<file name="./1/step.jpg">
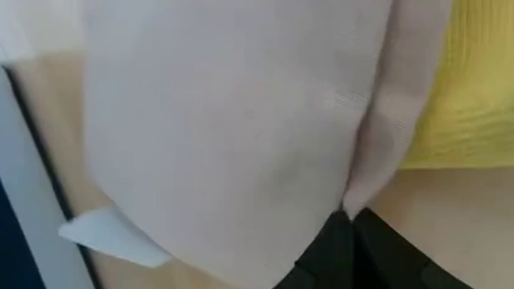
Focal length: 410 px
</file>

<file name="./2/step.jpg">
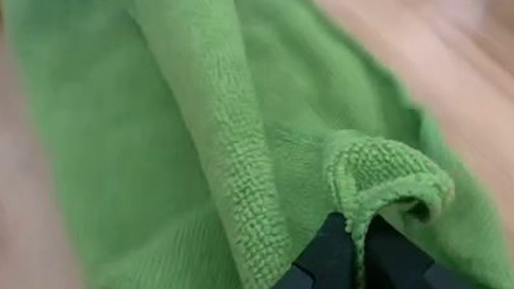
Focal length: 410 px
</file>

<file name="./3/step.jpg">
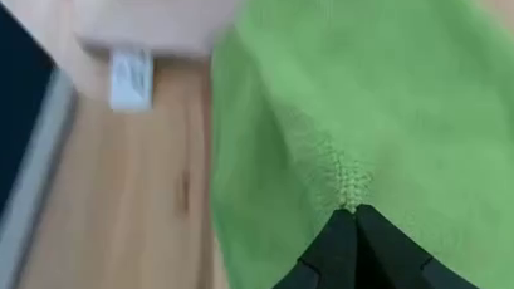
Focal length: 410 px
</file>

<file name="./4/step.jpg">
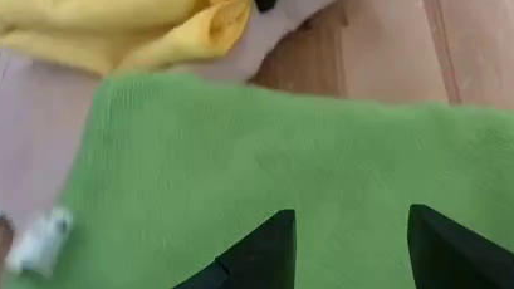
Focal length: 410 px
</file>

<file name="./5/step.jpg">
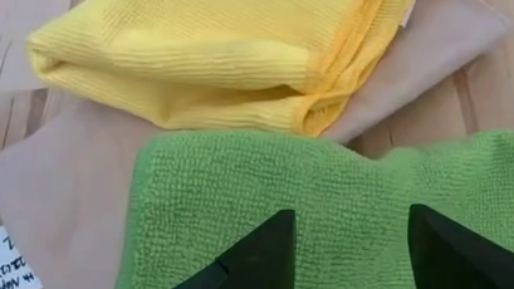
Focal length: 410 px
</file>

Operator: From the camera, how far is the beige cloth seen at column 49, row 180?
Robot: 8.9 inches.
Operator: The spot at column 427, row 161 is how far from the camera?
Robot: 6.8 inches.
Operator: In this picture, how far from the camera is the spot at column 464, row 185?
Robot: 6.5 inches.
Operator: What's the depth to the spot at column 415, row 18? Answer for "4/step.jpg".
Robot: 8.9 inches.
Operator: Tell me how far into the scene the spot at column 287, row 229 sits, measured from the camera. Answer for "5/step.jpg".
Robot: 3.6 inches.
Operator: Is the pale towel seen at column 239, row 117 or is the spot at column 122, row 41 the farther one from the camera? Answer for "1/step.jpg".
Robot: The spot at column 122, row 41.
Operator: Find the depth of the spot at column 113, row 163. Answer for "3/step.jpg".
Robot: 11.5 inches.
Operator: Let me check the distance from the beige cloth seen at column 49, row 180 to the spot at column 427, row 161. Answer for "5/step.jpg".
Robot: 7.5 inches.
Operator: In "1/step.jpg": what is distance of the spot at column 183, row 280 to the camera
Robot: 7.6 inches.
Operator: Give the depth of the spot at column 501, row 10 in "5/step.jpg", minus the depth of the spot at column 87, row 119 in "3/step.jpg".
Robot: -4.5 inches.
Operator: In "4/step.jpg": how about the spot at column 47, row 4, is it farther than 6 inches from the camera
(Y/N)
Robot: Y.
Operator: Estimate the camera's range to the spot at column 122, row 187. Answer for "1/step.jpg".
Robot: 7.3 inches.
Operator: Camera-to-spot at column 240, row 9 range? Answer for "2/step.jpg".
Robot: 9.4 inches.
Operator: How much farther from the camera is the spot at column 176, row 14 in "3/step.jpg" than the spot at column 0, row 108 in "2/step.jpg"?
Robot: 4.1 inches.
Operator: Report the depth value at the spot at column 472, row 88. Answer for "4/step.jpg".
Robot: 7.8 inches.
